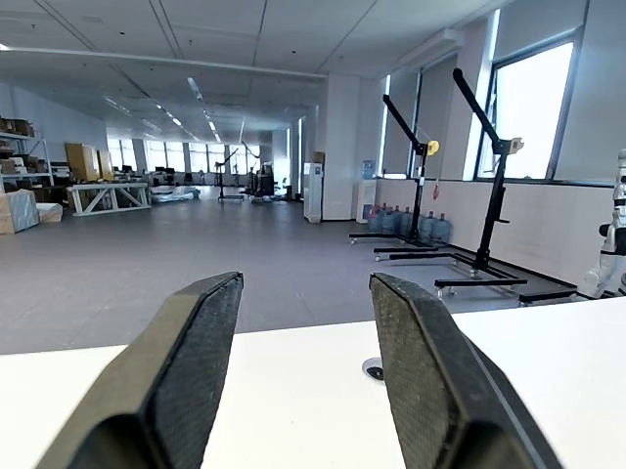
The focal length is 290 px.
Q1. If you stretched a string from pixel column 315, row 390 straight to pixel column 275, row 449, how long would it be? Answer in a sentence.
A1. The 3D distance between pixel column 315, row 390 and pixel column 275, row 449 comes to 8.8cm.

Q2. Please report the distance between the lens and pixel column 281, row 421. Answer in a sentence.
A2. From the viewpoint of this photo, pixel column 281, row 421 is 31.4cm away.

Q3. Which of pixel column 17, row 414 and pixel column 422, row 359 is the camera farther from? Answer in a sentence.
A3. In this photo, of pixel column 17, row 414 and pixel column 422, row 359, the more distant one is pixel column 17, row 414.

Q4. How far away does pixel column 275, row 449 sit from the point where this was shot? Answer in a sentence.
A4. Pixel column 275, row 449 has a depth from the camera of 28.3cm.

